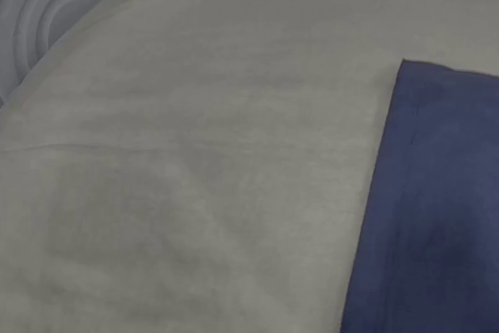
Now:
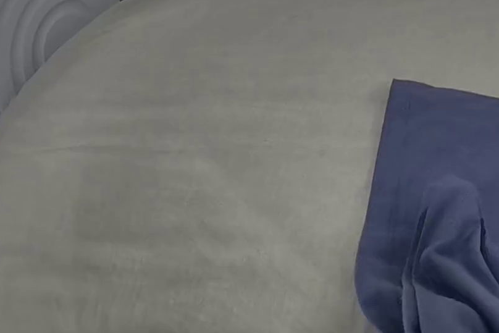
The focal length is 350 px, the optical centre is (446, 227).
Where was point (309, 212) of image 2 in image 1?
[287, 234]
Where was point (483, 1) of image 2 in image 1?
out of view
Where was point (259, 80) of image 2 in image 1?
[249, 64]
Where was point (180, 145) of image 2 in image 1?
[154, 144]
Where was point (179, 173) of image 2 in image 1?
[148, 179]
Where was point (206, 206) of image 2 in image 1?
[172, 220]
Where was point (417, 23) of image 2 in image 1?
out of view
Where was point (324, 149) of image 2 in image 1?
[313, 148]
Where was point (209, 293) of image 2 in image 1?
out of view
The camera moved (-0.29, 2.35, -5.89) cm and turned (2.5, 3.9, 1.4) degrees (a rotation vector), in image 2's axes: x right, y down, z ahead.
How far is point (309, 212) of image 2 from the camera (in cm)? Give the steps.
Same point in image 1: (287, 234)
Lens distortion: too large to triangulate
Estimated depth ≈ 23.0 cm
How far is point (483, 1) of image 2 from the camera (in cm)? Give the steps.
Same point in image 1: out of view, so can't triangulate
Estimated depth ≈ 56.4 cm
